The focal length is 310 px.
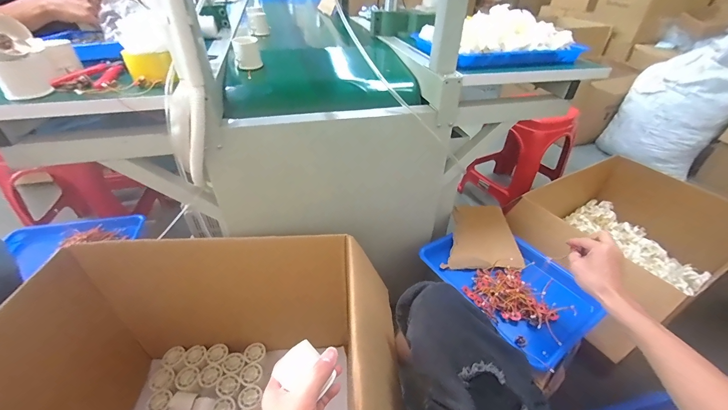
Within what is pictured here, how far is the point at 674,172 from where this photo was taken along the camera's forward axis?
65.54 inches

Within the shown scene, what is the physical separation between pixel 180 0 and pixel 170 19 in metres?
0.029

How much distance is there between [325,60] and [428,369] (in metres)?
0.629

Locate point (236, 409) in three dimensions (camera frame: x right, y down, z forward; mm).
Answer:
(-304, 487, 748)

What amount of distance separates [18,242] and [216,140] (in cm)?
78.9

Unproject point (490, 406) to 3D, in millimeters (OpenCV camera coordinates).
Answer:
(166, 265, 412)

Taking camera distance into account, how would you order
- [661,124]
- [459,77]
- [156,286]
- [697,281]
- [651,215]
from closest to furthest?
1. [459,77]
2. [156,286]
3. [697,281]
4. [651,215]
5. [661,124]

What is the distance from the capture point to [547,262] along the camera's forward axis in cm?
73.4

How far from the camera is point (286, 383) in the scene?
35.2 centimetres

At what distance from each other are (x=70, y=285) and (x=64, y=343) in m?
0.122

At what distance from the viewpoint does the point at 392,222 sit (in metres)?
0.829

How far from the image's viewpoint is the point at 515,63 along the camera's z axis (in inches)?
25.21

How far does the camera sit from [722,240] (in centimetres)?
106.3

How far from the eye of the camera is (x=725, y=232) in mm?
1040

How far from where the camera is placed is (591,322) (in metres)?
0.644

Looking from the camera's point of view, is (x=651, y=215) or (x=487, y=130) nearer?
(x=487, y=130)

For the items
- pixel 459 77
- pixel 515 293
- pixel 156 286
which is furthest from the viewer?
pixel 156 286

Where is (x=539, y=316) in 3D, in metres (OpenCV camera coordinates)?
(0.351, 0.222, 0.627)

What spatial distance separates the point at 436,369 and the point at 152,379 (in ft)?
2.509

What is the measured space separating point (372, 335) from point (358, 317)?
0.151 ft

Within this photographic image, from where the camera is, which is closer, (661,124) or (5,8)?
(5,8)

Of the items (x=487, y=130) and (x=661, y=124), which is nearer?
(x=487, y=130)

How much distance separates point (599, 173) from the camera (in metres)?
1.185
